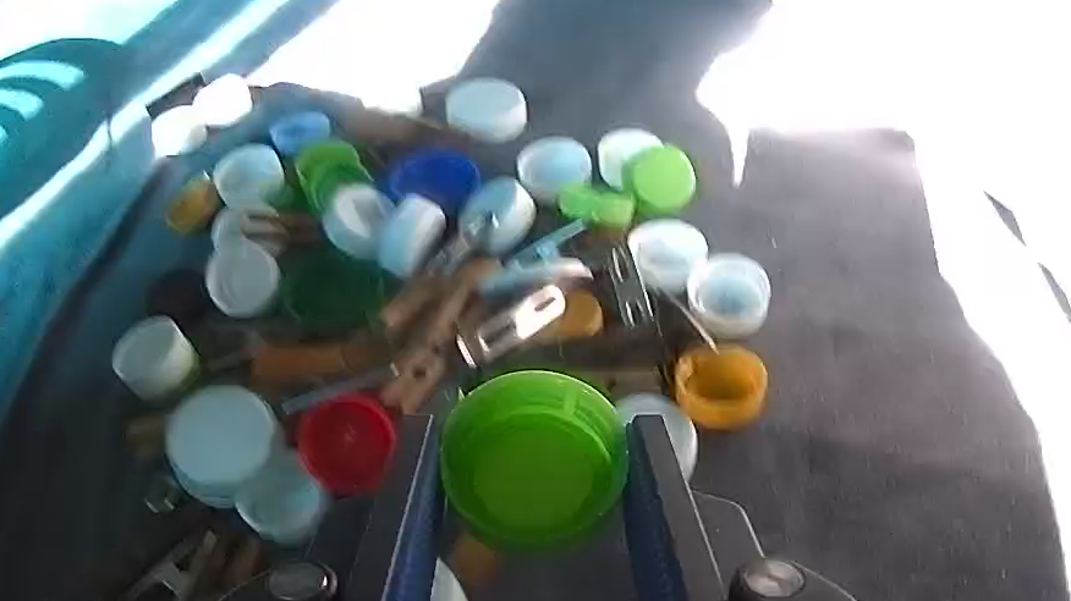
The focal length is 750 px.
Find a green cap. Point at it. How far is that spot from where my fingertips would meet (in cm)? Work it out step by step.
Where the fingertips would meet: at (535, 452), depth ≈ 12.9 cm
Green cap: at (534, 457), depth ≈ 11.4 cm
Forward = object depth - fingertip depth = 11.4 - 12.9 = -1.5 cm
Right of the fingertips ≈ 0.0 cm
Down from the fingertips ≈ -0.3 cm
Straight-line distance = √(forward² + right² + down²) = √((-1.5)² + 0.0² + (-0.3)²) = 1.5 cm
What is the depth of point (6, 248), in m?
0.34
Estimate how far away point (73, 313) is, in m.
0.30
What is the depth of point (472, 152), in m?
0.35
